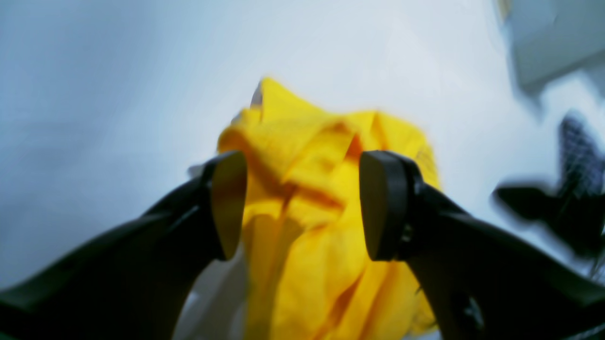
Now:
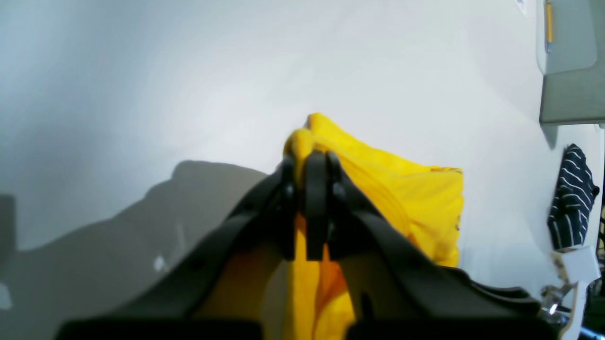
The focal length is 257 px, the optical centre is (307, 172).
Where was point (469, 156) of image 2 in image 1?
[436, 117]
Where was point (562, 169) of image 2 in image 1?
[559, 139]
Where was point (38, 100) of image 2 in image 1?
[12, 51]
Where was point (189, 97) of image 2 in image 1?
[139, 53]
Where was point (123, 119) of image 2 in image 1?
[80, 66]
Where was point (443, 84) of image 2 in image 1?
[390, 53]
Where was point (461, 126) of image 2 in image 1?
[419, 89]
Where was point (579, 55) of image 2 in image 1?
[532, 28]
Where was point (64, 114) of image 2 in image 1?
[32, 61]
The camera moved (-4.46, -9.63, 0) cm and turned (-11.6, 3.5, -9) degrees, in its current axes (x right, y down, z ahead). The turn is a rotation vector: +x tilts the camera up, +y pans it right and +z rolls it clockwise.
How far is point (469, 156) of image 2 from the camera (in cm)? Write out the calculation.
Match in image 1: (436, 117)
Lens distortion: small
Without the rotation = (436, 117) rotated by (11.6, -3.5, 9) degrees = (435, 83)
Disparity in y = 83 - 156 = -73 px
Pixels from centre = 83 - 172 = -89 px
Depth = (focal length * move down - pixels from centre * move ahead) / disparity = (257 * (-9.63) - (-89) * 0) / (-73) = (-2474.91 - 0) / (-73) = -2474.91 / (-73) = 33.9 cm
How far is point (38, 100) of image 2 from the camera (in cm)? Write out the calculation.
Match in image 1: (12, 51)
Lens distortion: too large to triangulate
Depth by eye ≈ 12.2 cm
